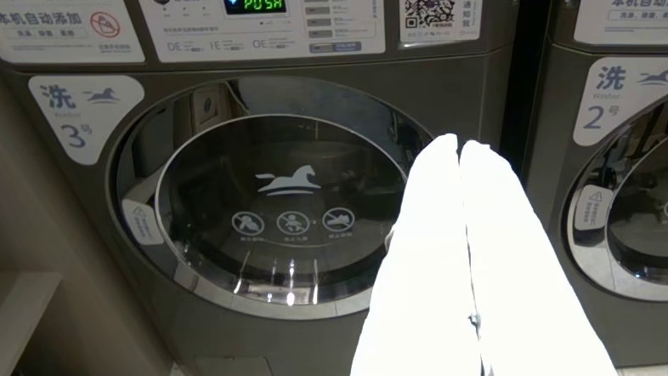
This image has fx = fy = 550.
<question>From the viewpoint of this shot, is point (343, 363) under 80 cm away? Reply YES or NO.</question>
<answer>NO</answer>
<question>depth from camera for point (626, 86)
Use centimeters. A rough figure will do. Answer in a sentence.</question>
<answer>The range from the camera to point (626, 86) is 73 cm.</answer>
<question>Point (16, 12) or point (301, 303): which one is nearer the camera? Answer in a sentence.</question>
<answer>In this photo, of point (16, 12) and point (301, 303), the one closer to the camera is point (16, 12).</answer>
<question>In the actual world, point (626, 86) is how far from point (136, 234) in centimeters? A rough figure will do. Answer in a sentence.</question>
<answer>The distance of point (626, 86) from point (136, 234) is about 81 cm.</answer>
